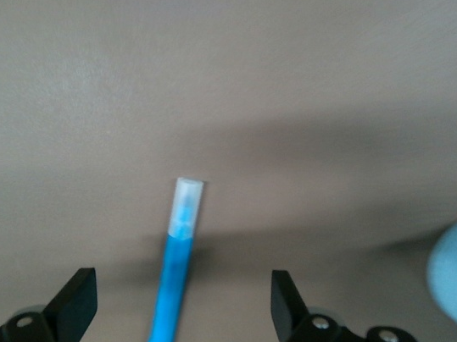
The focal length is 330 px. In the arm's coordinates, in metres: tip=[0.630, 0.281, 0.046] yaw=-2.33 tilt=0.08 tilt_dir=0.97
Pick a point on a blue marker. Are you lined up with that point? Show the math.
Blue marker: pixel (174, 271)
Going straight down, the gripper lands at: (197, 243)
Gap right in the image: about -0.015 m
Gap up in the image: about -0.017 m
Image right, in the arm's axes = (cos(yaw), sin(yaw)) = (cos(-2.33), sin(-2.33)) = (-0.688, -0.725)
Image up, in the arm's axes = (-sin(yaw), cos(yaw)) = (0.725, -0.688)
Move = gap right * image right + gap up * image up = -0.015 * (-0.688, -0.725) + (-0.017) * (0.725, -0.688) = (-0.002, 0.023) m
Goal = tip + move = (0.630, 0.281) + (-0.002, 0.023) = (0.628, 0.304) m
Length of the move = sqrt((-0.002)^2 + 0.023^2) = 0.023 m
Lined up (within 0.02 m)? 0.023 >= 0.02, so no
